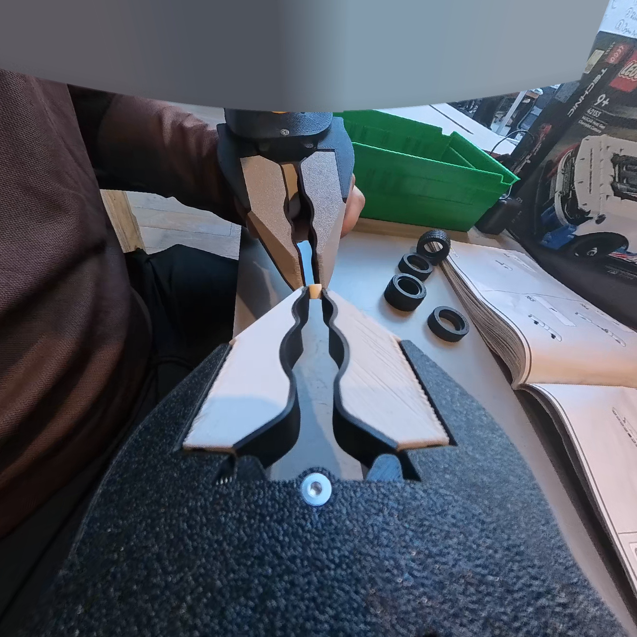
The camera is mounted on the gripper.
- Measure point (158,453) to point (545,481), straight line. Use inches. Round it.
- 11 in
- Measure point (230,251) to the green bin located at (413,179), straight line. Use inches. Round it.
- 45 in
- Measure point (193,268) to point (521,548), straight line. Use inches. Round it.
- 17 in
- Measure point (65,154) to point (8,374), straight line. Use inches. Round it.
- 6 in
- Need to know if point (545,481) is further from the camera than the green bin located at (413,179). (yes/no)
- no
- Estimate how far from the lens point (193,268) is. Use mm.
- 404 mm
